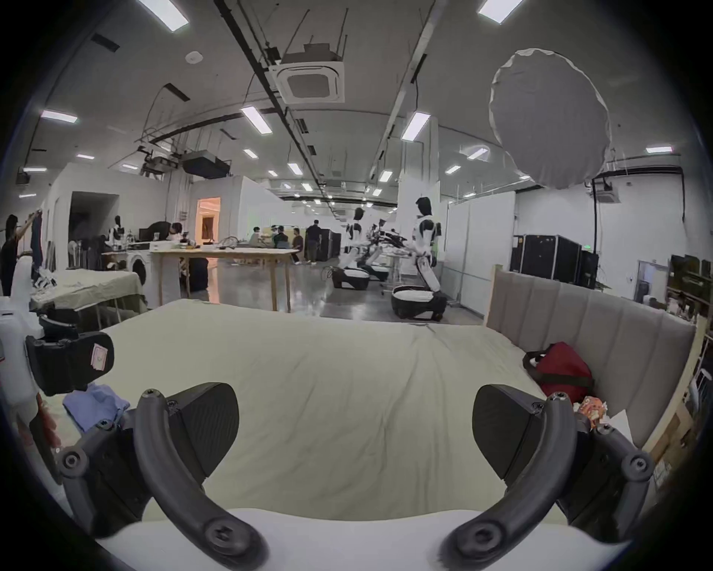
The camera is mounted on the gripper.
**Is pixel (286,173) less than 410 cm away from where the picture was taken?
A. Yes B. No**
B

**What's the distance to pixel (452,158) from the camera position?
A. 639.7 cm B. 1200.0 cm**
A

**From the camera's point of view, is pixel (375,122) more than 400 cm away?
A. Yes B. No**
A

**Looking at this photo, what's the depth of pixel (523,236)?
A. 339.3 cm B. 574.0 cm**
A

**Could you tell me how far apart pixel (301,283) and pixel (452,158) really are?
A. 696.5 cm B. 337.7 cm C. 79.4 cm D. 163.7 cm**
A

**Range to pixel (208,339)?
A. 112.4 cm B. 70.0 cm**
B

